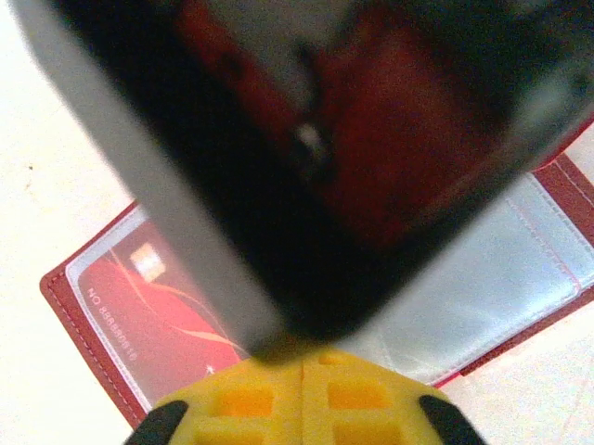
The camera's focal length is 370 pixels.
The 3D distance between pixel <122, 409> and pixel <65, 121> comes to 108 mm.
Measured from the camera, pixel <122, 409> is 132 mm away.
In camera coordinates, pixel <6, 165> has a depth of 141 mm.
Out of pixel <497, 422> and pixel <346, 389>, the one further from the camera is pixel <497, 422>.
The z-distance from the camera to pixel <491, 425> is 107 mm.
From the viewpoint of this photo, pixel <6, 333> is 143 mm away.
